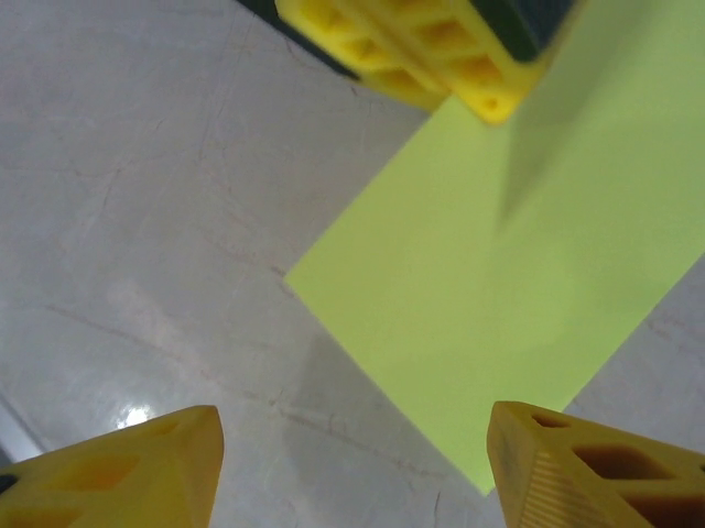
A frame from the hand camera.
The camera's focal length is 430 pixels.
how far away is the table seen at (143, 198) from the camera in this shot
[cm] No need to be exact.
15 cm
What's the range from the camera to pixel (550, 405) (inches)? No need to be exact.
5 in
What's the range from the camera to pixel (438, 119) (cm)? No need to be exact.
10 cm
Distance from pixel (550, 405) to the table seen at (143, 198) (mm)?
144 mm
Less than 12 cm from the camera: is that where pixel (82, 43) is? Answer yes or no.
No
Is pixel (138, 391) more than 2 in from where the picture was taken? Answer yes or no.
Yes
